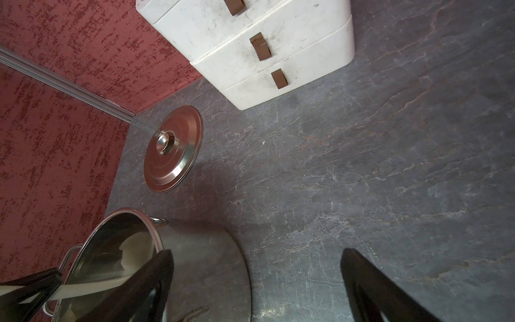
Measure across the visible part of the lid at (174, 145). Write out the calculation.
Actual size ≈ 26.1 cm
Edge pixels: (152, 189), (194, 108)
Size in the image = sqrt((194 - 152)^2 + (189 - 108)^2) = 91 px
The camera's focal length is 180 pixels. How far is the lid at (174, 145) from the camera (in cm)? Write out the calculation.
Depth = focal length * actual size / size in the image = 180 * 26.1 / 91 = 51.6 cm
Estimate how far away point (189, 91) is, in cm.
61.2
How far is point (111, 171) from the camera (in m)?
0.741
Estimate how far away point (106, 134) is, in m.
0.748
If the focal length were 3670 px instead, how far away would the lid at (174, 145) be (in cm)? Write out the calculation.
Depth = focal length * actual size / size in the image = 3670 * 26.1 / 91 = 1052.6 cm
